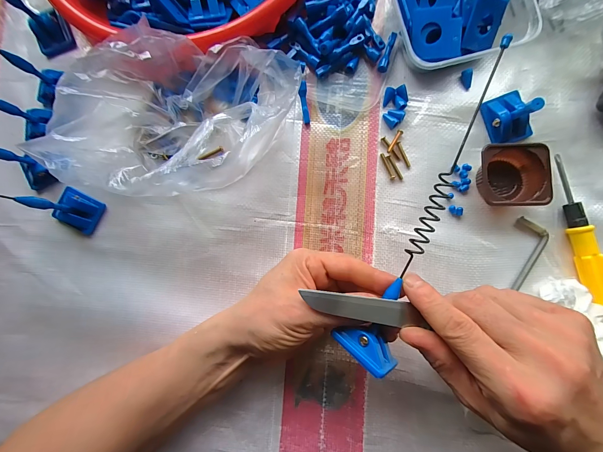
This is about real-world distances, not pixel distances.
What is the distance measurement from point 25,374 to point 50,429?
112 mm

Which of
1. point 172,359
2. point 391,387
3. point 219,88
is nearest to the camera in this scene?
point 172,359

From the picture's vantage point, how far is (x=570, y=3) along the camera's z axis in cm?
23.2

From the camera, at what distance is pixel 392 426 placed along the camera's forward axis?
0.25 metres

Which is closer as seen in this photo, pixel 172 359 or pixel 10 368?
pixel 172 359

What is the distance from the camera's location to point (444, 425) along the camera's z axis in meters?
0.24

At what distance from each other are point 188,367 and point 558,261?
0.33m

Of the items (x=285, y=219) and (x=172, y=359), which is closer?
(x=172, y=359)

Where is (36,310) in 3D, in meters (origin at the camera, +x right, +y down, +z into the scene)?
(-0.265, 0.084, 0.277)

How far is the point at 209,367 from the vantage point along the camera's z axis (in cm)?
21.3

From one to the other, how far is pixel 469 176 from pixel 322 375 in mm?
230

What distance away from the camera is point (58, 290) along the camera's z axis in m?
0.27

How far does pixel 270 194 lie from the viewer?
0.890 feet

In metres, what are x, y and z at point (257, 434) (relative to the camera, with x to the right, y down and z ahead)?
(-0.041, 0.191, 0.255)

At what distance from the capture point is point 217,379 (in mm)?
217

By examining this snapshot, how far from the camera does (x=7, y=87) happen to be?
30.0cm

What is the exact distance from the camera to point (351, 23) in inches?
10.23

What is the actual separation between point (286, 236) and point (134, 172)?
0.14 meters

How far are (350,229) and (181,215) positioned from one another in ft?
0.54

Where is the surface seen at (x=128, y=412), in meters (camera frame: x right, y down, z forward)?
(-0.133, 0.143, 0.212)

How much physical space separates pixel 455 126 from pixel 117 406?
1.221 feet

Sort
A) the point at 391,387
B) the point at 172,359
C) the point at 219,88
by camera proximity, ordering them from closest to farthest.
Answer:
1. the point at 172,359
2. the point at 391,387
3. the point at 219,88

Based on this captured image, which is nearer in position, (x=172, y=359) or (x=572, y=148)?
(x=172, y=359)
